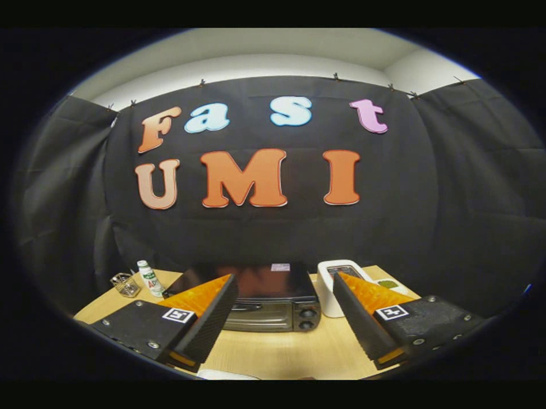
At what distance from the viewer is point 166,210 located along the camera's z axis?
36.71 inches

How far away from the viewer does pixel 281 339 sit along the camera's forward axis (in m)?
0.38

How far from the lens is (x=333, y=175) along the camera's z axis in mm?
870

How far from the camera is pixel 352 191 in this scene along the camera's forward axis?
0.87 metres

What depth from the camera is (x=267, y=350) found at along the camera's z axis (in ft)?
1.09

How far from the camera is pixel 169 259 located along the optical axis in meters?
0.95

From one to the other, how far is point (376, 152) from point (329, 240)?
59.3 cm

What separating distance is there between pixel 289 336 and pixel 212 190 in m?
0.78

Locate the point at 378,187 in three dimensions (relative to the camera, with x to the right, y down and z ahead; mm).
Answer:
(545, -105, 867)

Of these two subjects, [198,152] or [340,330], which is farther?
[198,152]

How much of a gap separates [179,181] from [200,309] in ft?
3.18

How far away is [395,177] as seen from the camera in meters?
0.86

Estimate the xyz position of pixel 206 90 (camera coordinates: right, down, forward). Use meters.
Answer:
(-0.424, -0.811, 0.906)

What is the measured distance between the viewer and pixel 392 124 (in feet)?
2.81

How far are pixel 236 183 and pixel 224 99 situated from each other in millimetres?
587

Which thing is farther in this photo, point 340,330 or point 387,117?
point 387,117

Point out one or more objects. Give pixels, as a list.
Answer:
- toaster oven (264, 283)
